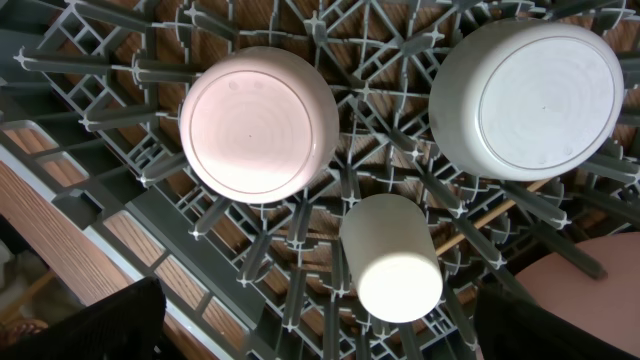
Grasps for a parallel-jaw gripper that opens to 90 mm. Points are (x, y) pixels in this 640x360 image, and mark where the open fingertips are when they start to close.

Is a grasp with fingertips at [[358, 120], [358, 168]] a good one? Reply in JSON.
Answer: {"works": false, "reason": "misses"}

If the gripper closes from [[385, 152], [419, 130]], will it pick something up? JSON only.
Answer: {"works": true}

